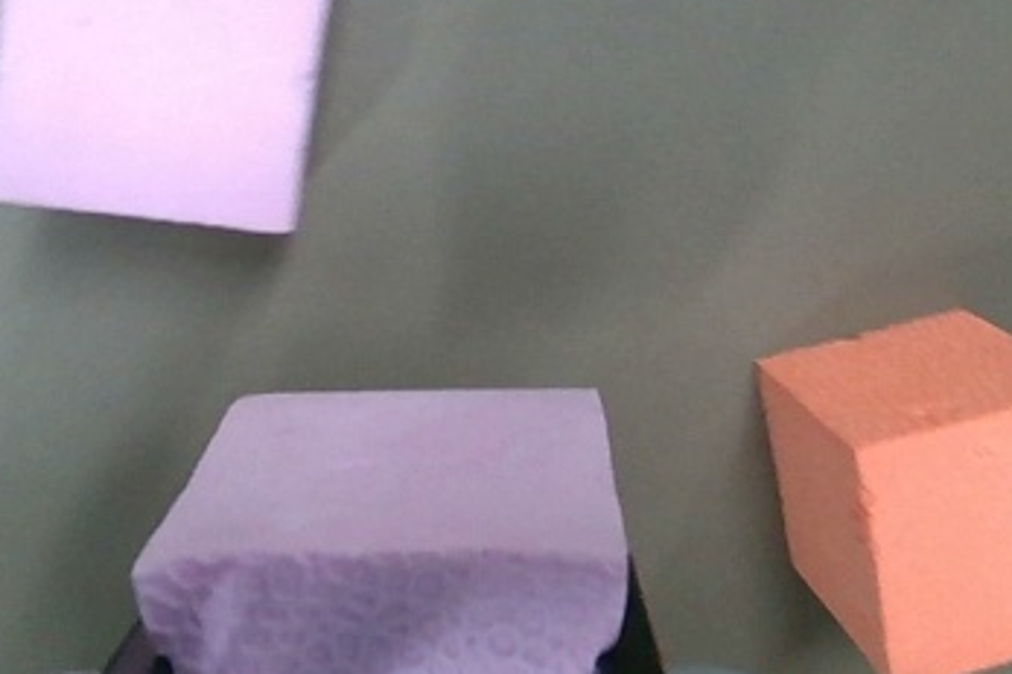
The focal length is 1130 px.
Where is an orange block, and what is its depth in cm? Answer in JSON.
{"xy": [940, 450], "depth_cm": 24.5}
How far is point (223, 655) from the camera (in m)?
0.131
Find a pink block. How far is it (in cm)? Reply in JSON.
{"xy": [161, 16], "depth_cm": 21.2}
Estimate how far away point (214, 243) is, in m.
0.280
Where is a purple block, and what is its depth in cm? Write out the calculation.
Location: (383, 576)
Edge pixels: (156, 640), (613, 640)
Size in the image = 613 - 156 = 457 px
Actual size: about 5.3 cm
Distance from the camera = focal length * actual size / size in the image = 1130 * 5.3 / 457 = 13.1 cm
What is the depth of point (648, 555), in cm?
30.8
